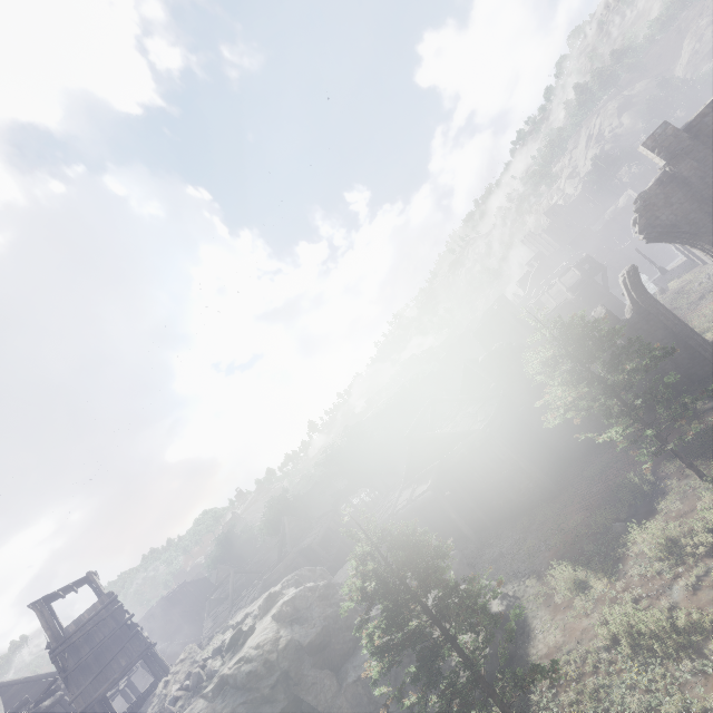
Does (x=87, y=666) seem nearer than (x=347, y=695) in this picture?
No

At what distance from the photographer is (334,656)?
15.0 metres

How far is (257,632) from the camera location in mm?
15398

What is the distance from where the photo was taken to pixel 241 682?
13664mm

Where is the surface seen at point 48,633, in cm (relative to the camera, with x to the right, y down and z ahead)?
(-1681, 1511, 1945)

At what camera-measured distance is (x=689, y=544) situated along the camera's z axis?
1177 centimetres

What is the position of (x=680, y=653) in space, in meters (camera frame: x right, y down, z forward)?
(8.34, 7.65, 9.19)

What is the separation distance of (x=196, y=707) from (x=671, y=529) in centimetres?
1900

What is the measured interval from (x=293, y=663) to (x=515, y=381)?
18901mm

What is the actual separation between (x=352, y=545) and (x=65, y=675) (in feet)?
111

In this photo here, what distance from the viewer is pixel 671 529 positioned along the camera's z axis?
12922mm

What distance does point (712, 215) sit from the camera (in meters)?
18.0

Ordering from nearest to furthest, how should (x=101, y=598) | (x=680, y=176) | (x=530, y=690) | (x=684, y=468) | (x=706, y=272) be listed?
(x=530, y=690) → (x=684, y=468) → (x=680, y=176) → (x=101, y=598) → (x=706, y=272)

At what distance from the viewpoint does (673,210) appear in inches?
732

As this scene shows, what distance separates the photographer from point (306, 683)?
13711 millimetres

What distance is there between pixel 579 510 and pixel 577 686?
28.7ft

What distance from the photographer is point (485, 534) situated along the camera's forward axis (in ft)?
75.7

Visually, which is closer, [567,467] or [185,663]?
[185,663]

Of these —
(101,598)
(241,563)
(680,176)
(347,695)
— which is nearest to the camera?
(347,695)

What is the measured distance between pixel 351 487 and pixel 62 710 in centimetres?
3264

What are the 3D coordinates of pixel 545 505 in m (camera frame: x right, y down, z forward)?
(10.93, 8.61, 20.64)

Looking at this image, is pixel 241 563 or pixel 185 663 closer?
pixel 185 663

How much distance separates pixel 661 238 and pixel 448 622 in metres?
21.4
